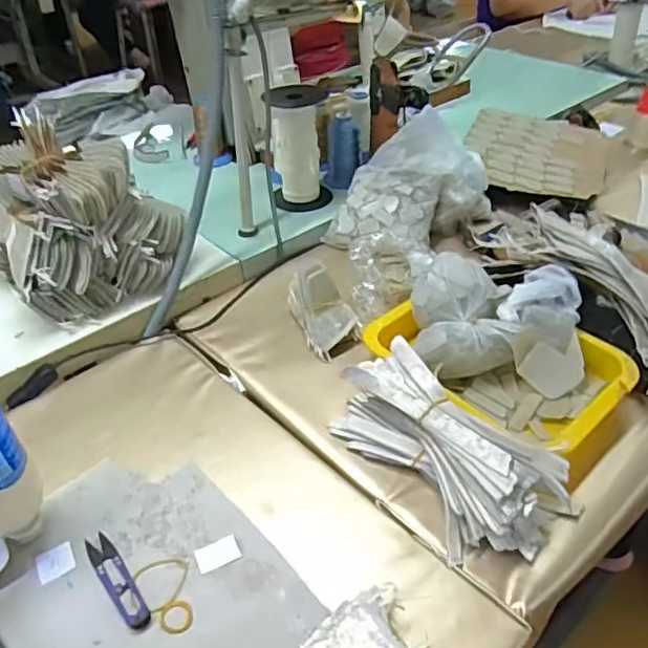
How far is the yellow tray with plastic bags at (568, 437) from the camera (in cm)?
66.2
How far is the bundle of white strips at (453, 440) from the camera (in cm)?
57.5
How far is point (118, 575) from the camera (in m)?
0.506
